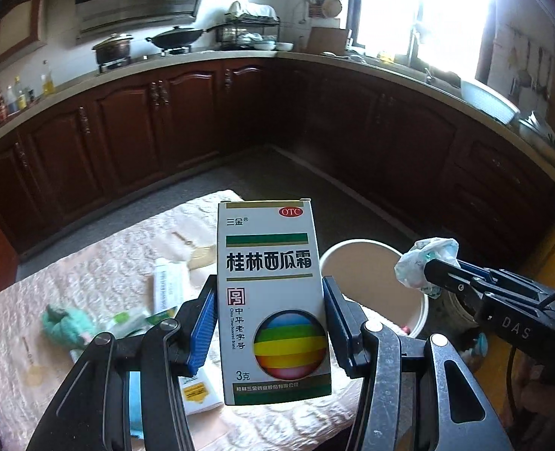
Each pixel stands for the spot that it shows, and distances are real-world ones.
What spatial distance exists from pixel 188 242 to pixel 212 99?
1173mm

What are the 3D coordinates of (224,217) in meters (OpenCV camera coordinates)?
(-0.025, -0.004, 0.109)

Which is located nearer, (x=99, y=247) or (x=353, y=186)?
(x=99, y=247)

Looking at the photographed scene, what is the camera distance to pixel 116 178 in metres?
1.07

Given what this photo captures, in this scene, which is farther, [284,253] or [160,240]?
[160,240]

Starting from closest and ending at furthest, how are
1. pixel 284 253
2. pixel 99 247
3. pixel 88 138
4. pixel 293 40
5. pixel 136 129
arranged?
pixel 284 253 < pixel 99 247 < pixel 88 138 < pixel 136 129 < pixel 293 40

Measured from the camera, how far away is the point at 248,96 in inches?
53.86

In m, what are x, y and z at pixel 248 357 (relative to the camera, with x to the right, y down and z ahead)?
(-0.012, 0.056, 0.088)

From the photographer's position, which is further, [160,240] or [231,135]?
[231,135]

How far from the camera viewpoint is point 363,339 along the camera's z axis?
0.07 m

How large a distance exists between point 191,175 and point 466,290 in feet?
5.07

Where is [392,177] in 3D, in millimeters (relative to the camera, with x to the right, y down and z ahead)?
(616, -257, 1125)

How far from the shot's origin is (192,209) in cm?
43.7

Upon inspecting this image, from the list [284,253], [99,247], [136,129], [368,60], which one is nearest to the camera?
[284,253]

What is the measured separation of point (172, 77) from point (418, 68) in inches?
62.07

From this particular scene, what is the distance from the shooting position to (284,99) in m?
1.43

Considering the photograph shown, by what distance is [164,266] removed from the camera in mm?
316

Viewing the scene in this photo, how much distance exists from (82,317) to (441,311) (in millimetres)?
1081

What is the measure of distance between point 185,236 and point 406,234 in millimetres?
1209

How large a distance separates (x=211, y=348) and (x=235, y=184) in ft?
4.17

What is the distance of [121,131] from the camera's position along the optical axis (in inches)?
37.08

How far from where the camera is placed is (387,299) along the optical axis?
0.56 metres

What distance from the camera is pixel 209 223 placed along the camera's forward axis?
0.41 meters
